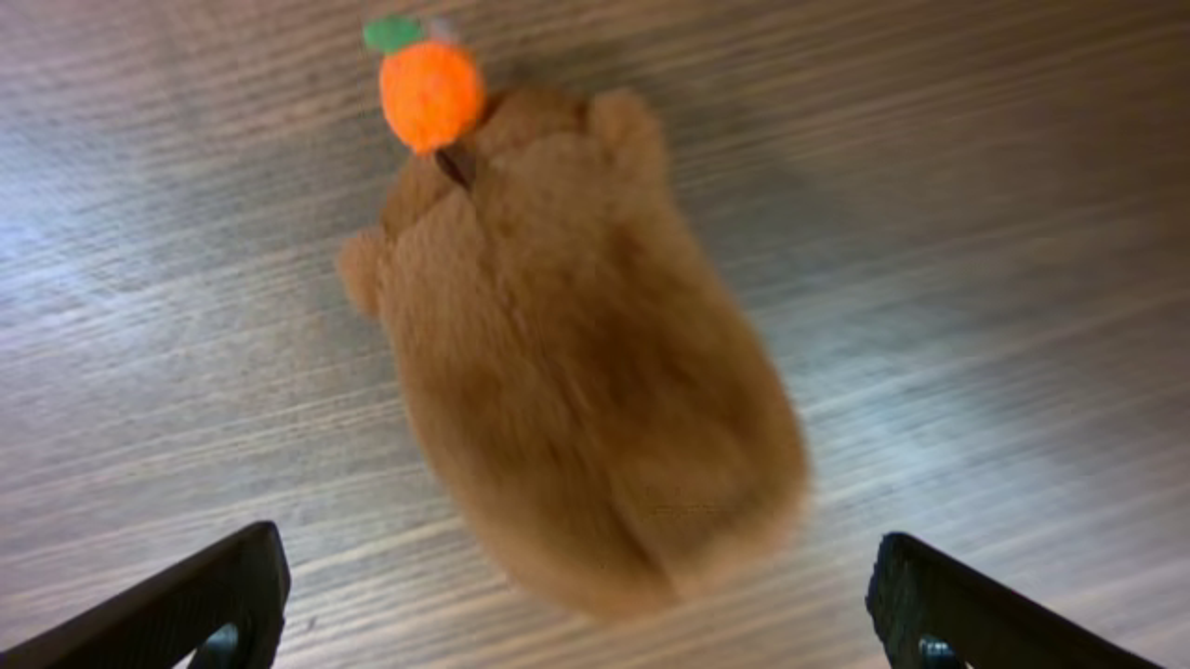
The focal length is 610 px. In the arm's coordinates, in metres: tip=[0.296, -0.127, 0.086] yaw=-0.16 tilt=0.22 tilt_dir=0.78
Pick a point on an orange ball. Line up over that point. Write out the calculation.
Orange ball: at (432, 82)
Going straight down, the gripper lands at: (583, 529)
Offset right in the image ~ -0.025 m
Offset up in the image ~ 0.076 m
Image right, in the arm's axes = (cos(yaw), sin(yaw)) = (cos(-0.16), sin(-0.16)) = (0.987, -0.159)
Image up, in the arm's axes = (-sin(yaw), cos(yaw)) = (0.159, 0.987)
Move = offset right * image right + offset up * image up = -0.025 * (0.987, -0.159) + 0.076 * (0.159, 0.987) = (-0.013, 0.079) m
New position = tip + move = (0.296, -0.127) + (-0.013, 0.079) = (0.283, -0.048) m
Distance to move = sqrt((-0.013)**2 + 0.079**2) = 0.080 m
Lined up already (within 0.02 m)? 0.080 >= 0.02, so no
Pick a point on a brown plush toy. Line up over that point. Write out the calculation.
Brown plush toy: at (601, 415)
Going straight down, the gripper lands at: (583, 529)
Offset right in the image ~ 0.003 m
Offset up in the image ~ 0.021 m
Image right, in the arm's axes = (cos(yaw), sin(yaw)) = (cos(-0.16), sin(-0.16)) = (0.987, -0.159)
Image up, in the arm's axes = (-sin(yaw), cos(yaw)) = (0.159, 0.987)
Move = offset right * image right + offset up * image up = 0.003 * (0.987, -0.159) + 0.021 * (0.159, 0.987) = (0.006, 0.020) m
New position = tip + move = (0.296, -0.127) + (0.006, 0.020) = (0.302, -0.107) m
Distance to move = sqrt(0.006**2 + 0.020**2) = 0.021 m
Lined up already (within 0.02 m)? 0.021 >= 0.02, so no
